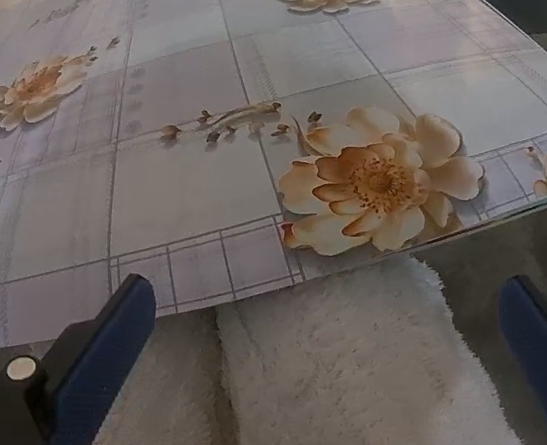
[request] The spot at (x=198, y=362) — depth?
A: 3.6 inches
B: 1.6 inches
C: 16.9 inches
D: 7.8 inches
[reply] D
[request] The spot at (x=141, y=24) — depth?
A: 15.7 inches
B: 3.9 inches
C: 2.0 inches
D: 7.9 inches
[reply] A
[request] The spot at (x=138, y=15) — depth?
A: 16.4 inches
B: 7.7 inches
[reply] A
[request] The spot at (x=19, y=251) — depth?
A: 15.9 inches
B: 9.3 inches
[reply] B
[request] The spot at (x=490, y=151) — depth?
A: 5.2 inches
B: 1.8 inches
C: 3.0 inches
D: 8.9 inches
[reply] D
[request] The spot at (x=391, y=290) — depth?
A: 5.2 inches
B: 7.8 inches
[reply] B
